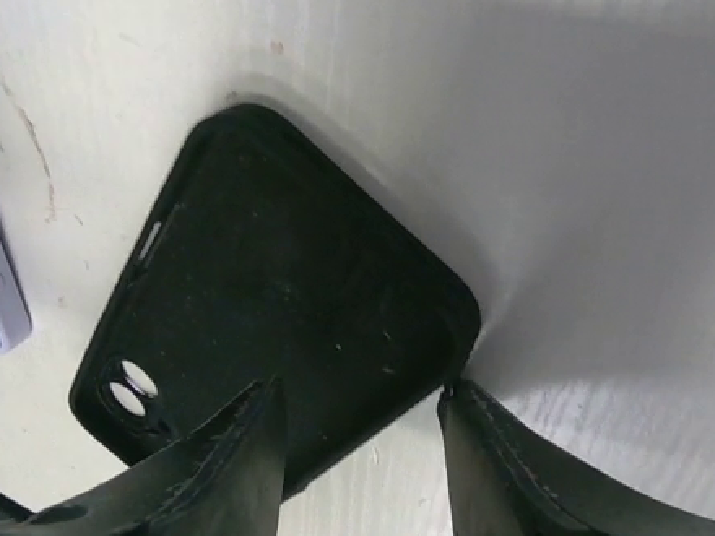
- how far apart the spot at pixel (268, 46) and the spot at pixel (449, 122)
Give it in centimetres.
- 3.9 centimetres
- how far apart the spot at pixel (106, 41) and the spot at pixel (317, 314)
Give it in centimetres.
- 7.7 centimetres
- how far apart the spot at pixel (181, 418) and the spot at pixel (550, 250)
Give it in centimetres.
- 13.6 centimetres
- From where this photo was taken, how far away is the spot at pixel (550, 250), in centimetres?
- 11.9 centimetres
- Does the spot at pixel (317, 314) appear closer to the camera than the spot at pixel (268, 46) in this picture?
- nope
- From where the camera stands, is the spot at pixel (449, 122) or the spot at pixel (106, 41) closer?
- the spot at pixel (449, 122)
